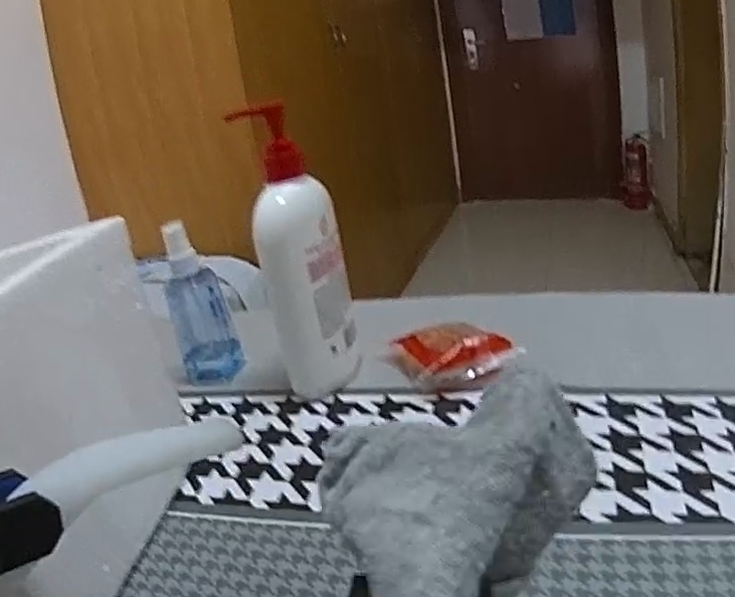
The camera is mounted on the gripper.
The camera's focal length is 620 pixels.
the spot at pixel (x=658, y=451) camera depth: 30 centimeters
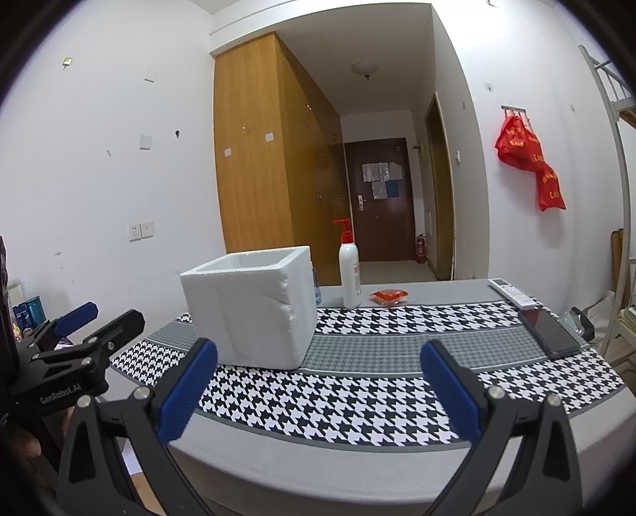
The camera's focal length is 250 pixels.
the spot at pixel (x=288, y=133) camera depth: 156 centimeters
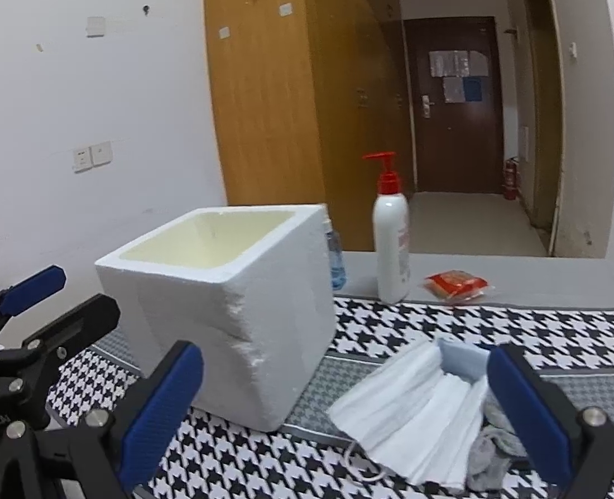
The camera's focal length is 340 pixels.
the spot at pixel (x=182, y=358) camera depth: 10 centimeters
